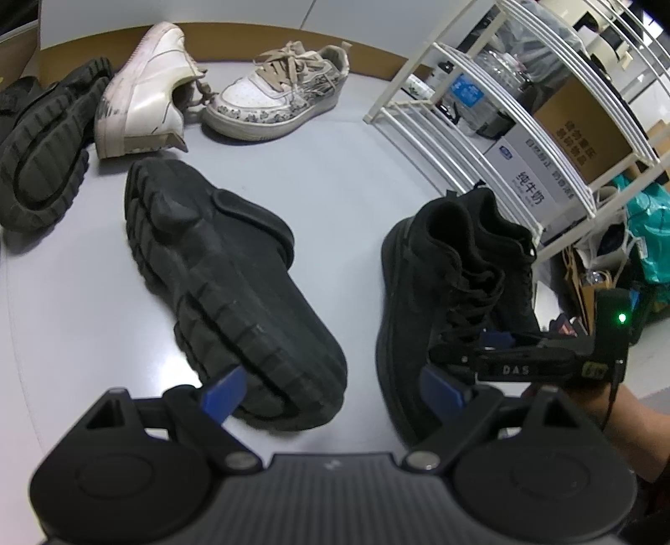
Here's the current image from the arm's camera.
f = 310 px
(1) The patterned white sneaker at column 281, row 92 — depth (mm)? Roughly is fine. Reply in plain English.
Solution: It's about 368 millimetres away.
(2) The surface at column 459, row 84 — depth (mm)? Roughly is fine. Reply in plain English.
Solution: It's about 655 millimetres away.
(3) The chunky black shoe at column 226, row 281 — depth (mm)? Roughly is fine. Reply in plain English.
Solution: It's about 181 millimetres away.
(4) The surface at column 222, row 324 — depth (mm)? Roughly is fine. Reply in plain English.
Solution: It's about 171 millimetres away.
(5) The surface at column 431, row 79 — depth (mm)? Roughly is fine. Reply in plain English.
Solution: It's about 711 millimetres away.
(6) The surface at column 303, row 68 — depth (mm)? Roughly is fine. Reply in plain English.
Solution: It's about 363 millimetres away.
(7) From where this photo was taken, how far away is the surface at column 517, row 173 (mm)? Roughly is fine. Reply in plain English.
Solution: The depth is 653 millimetres.
